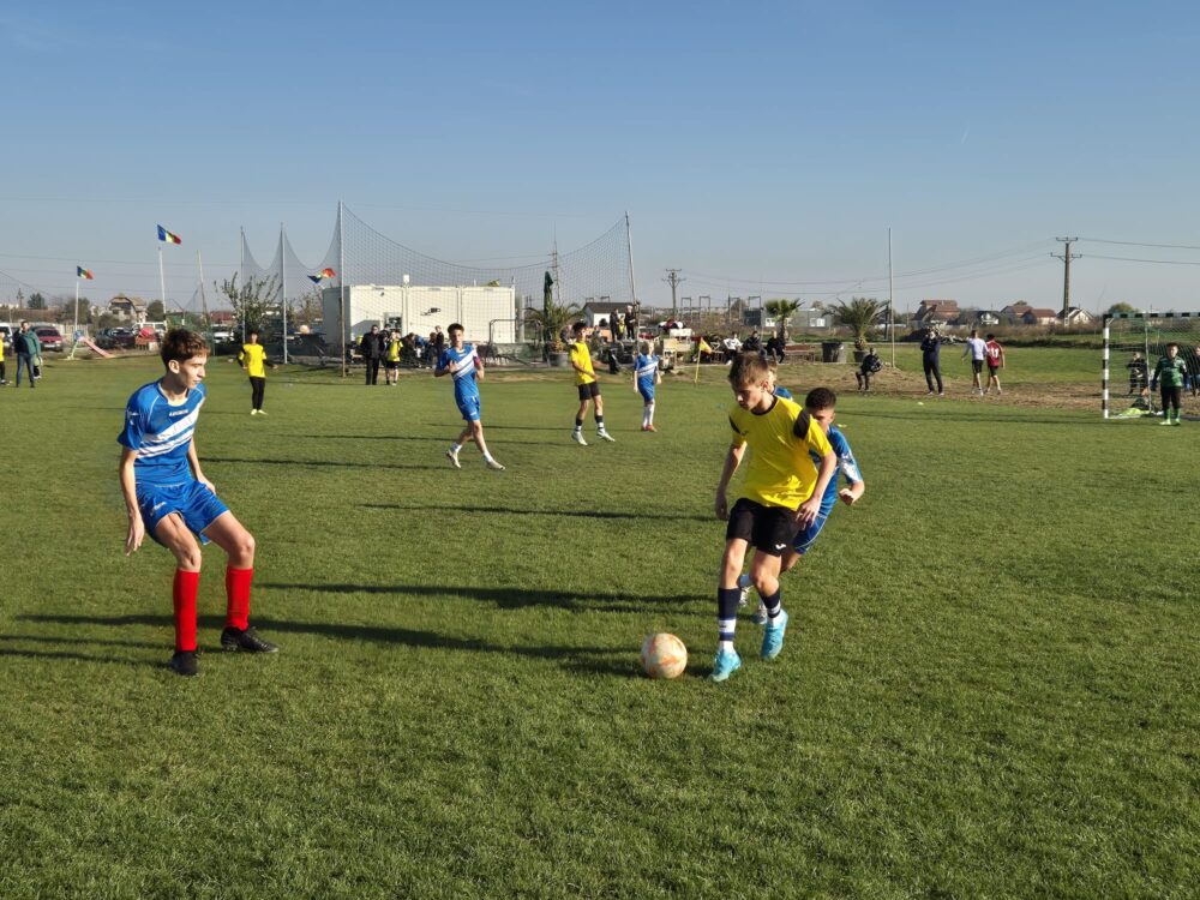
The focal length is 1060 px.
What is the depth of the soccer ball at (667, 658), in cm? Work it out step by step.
Endpoints: (640, 655), (688, 655)
True size ≈ 27.4 cm
Size in the image = 688 − 640 = 48 px
Depth = focal length × true size ÷ size in the image = 1060 × 27.4 ÷ 48 = 605.1 cm
